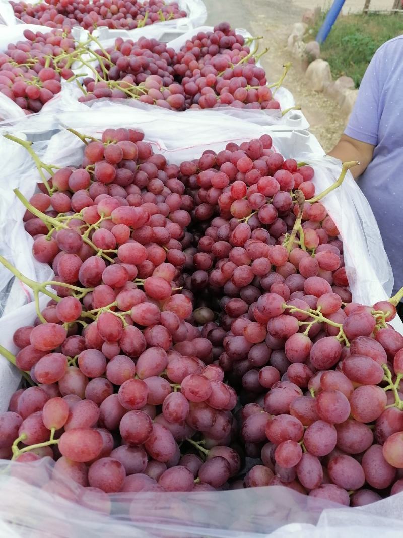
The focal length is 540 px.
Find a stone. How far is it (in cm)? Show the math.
Position in the image: (319, 74)
Opposite edges: (317, 91), (320, 58)
Size in pixels = √((320 - 317)² + (91 - 58)²) = 33 px
True size ≈ 16.0 cm
Distance = focal length × true size / size in pixels = 540 × 16.0 / 33 = 261.8 cm
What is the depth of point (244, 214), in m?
0.809
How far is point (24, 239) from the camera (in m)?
0.767
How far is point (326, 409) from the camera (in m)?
0.586
